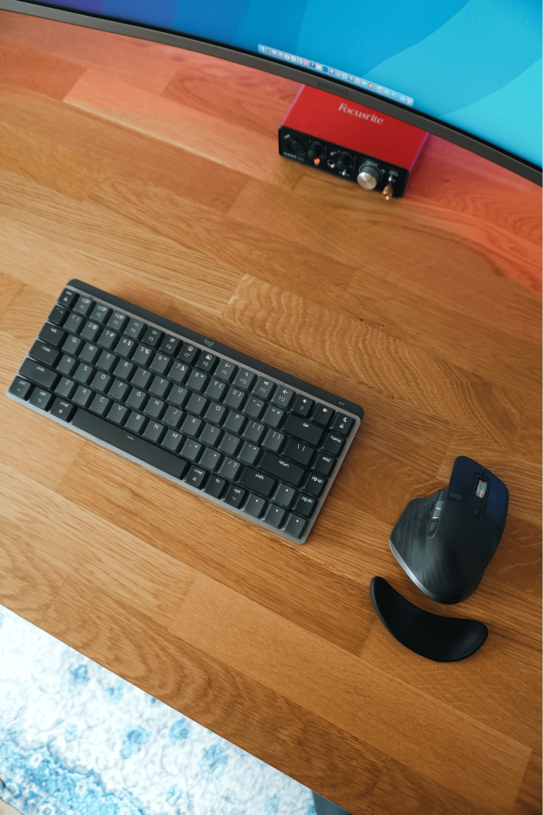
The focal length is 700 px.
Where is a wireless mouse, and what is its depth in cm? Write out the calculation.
Location: (452, 532)
Opposite edges: (423, 591), (486, 470)
Size in the image = sqrt((486 - 423)**2 + (591 - 470)**2) = 136 px
Physical size ~ 12.0 cm
Depth = focal length * physical size / size in the image = 700 * 12.0 / 136 = 61.8 cm
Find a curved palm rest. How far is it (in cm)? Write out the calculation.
Location: (425, 627)
Opposite edges: (371, 600), (475, 650)
Size in the image = sqrt((475 - 371)**2 + (650 - 600)**2) = 115 px
Physical size ~ 10.3 cm
Depth = focal length * physical size / size in the image = 700 * 10.3 / 115 = 62.7 cm
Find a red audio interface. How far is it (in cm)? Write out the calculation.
Location: (351, 142)
Opposite edges: (286, 117), (414, 164)
Size in the image = sqrt((414 - 286)**2 + (164 - 117)**2) = 136 px
Physical size ~ 13.9 cm
Depth = focal length * physical size / size in the image = 700 * 13.9 / 136 = 71.5 cm
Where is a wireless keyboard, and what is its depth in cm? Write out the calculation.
Location: (188, 409)
Opposite edges: (36, 338), (335, 475)
Size in the image = sqrt((335 - 36)**2 + (475 - 338)**2) = 329 px
Physical size ~ 31.1 cm
Depth = focal length * physical size / size in the image = 700 * 31.1 / 329 = 66.2 cm
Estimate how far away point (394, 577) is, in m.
0.647
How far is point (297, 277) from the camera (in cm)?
72.1
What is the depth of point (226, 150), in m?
0.756
